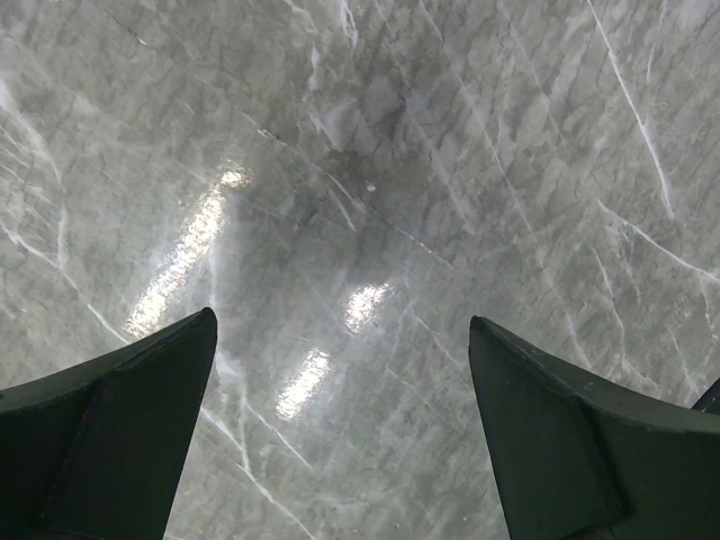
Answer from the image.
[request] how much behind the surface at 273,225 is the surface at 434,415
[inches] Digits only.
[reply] 1.5
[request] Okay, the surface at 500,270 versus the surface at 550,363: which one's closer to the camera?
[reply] surface at 550,363
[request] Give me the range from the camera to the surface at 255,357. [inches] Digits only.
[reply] 9.3
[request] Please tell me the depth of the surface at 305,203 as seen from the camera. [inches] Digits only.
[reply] 8.6
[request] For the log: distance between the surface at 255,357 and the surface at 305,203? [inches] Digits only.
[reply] 3.4
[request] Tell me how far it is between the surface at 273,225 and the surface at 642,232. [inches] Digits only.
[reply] 8.1
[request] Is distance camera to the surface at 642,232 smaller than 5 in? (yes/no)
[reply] No.
